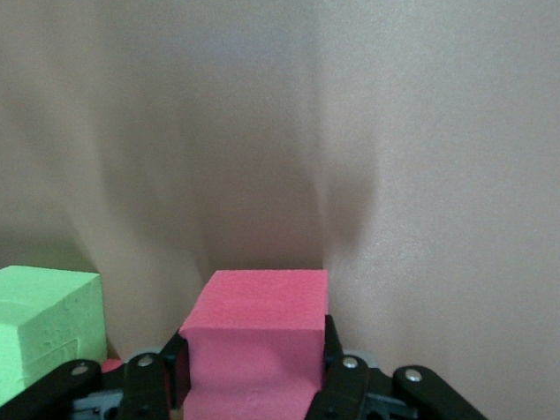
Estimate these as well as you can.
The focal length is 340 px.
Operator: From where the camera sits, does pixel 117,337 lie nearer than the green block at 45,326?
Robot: No.
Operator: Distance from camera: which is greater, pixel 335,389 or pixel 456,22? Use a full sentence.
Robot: Of pixel 335,389 and pixel 456,22, the one sitting further away is pixel 456,22.
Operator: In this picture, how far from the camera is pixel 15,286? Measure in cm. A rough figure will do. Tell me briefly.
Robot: By my estimate, pixel 15,286 is 19 cm from the camera.
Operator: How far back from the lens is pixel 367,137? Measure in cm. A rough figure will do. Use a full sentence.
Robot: From the viewpoint of this photo, pixel 367,137 is 17 cm away.
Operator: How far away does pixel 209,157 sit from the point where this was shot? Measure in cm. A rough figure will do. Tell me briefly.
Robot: The distance between the lens and pixel 209,157 is 18 cm.
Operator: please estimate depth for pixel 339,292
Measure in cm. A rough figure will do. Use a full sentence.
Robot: Relative to the camera, pixel 339,292 sits at a depth of 19 cm.
